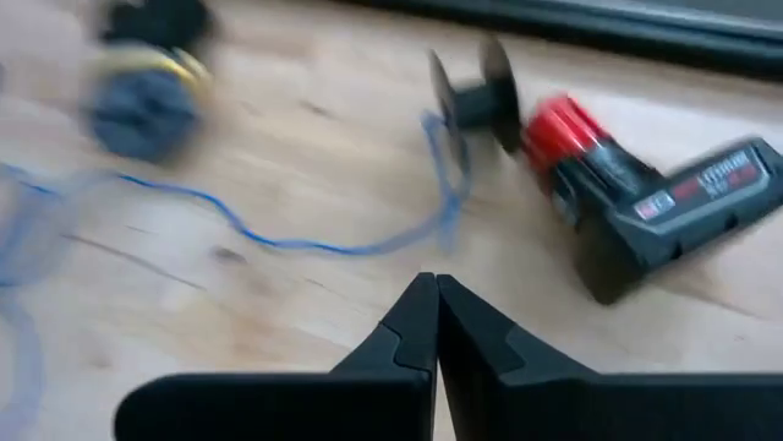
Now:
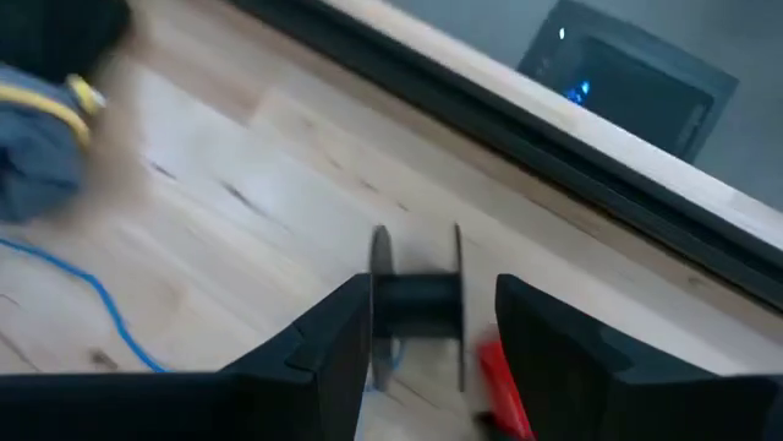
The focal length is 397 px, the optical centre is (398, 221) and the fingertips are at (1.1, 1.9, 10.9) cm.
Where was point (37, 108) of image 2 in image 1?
[162, 66]
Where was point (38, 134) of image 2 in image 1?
[169, 84]
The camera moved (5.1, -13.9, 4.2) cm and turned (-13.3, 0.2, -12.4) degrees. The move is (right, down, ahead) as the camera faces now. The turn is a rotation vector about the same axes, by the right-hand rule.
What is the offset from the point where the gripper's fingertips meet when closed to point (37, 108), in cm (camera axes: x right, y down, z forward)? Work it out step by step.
In image 1: (162, 66)
Lens distortion: small
Without the rotation = (162, 66) rotated by (13.3, -0.2, 12.4) degrees = (180, -111)
Disparity in y = -111 - 108 = -219 px
Pixels from centre = -111 - 221 = -332 px
Depth = (focal length * move down - pixels from centre * move ahead) / disparity = (397 * (-13.9) - (-332) * 4.2) / (-219) = (-5518.3 - (-1394.4)) / (-219) = -4123.9 / (-219) = 18.8 cm
Right of the camera ~ -17.4 cm
Down from the camera ~ -5.4 cm
Offset = (right, down, depth) - fingertips = (-17.4, -5.4, 18.8) - (1.1, 1.9, 10.9) = (-18.5, -7.3, 7.9) cm
Between the fingers? no
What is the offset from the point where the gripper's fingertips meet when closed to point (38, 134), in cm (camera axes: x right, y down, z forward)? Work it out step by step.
In image 1: (169, 84)
Lens distortion: small
Without the rotation = (169, 84) rotated by (13.3, -0.2, 12.4) degrees = (186, -86)
Disparity in y = -86 - 134 = -220 px
Pixels from centre = -86 - 221 = -307 px
Depth = (focal length * move down - pixels from centre * move ahead) / disparity = (397 * (-13.9) - (-307) * 4.2) / (-220) = (-5518.3 - (-1289.4)) / (-220) = -4228.9 / (-220) = 19.2 cm
Right of the camera ~ -17.7 cm
Down from the camera ~ -4.3 cm
Offset = (right, down, depth) - fingertips = (-17.7, -4.3, 19.2) - (1.1, 1.9, 10.9) = (-18.8, -6.2, 8.3) cm
Between the fingers? no
